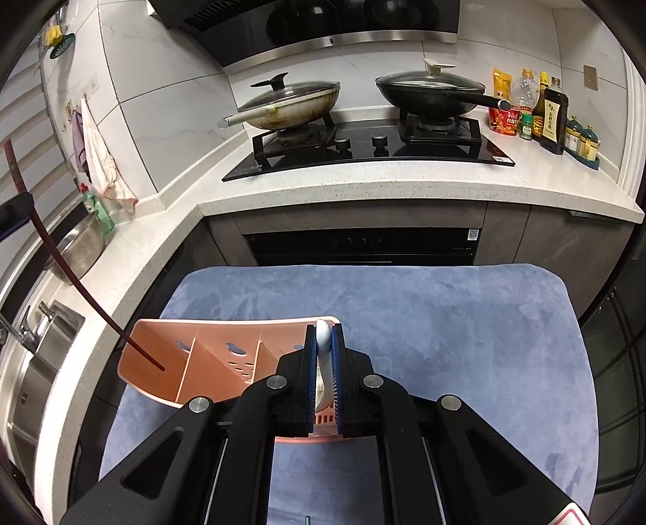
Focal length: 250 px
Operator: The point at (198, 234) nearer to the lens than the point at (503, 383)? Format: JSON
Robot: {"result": false}
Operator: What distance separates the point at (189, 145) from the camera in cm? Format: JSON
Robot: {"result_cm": 66.8}
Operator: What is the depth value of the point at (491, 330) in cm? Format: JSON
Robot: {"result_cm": 25.6}
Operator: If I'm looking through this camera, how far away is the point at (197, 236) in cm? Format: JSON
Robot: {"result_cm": 58.6}
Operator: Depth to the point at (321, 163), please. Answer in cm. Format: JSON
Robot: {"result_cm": 55.3}
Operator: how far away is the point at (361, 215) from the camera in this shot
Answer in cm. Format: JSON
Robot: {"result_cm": 52.5}
